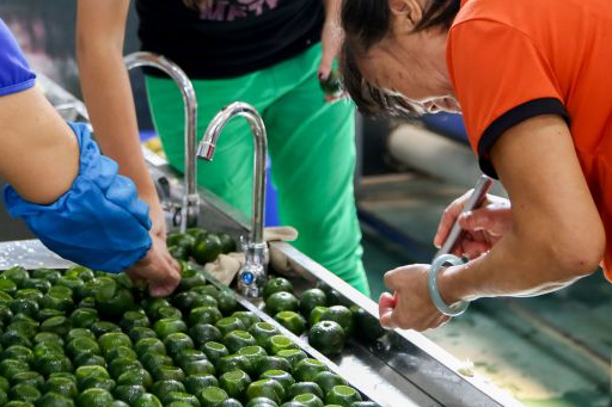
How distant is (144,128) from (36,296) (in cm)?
354

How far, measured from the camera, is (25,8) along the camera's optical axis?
5.62 metres

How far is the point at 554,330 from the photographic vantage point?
16.3 ft

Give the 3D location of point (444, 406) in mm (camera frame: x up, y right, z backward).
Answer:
(-347, 235, -2101)

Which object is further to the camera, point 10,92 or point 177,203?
point 177,203

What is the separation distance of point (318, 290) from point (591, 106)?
0.88 metres

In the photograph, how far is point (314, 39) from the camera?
335cm

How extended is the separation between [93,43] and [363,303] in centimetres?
94

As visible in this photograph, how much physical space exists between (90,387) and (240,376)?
253 millimetres

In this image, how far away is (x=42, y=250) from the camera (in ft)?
8.87

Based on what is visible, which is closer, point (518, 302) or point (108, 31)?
point (108, 31)

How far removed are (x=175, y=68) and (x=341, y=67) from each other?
2.76 feet

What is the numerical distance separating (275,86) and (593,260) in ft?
5.47

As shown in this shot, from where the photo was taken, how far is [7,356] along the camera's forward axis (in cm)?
212

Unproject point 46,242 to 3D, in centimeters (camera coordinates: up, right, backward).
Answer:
(-7, -48, -224)

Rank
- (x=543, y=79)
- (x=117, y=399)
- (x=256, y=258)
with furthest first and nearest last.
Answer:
(x=256, y=258)
(x=117, y=399)
(x=543, y=79)

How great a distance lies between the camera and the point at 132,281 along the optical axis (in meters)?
2.46

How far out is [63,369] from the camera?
6.84 ft

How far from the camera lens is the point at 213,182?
3.22 metres

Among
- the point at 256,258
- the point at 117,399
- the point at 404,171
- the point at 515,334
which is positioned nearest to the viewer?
the point at 117,399

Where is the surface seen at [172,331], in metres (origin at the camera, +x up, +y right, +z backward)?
(-0.24, -0.25, -2.26)

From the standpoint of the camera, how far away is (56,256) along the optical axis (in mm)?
2688

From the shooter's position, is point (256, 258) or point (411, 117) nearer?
point (411, 117)
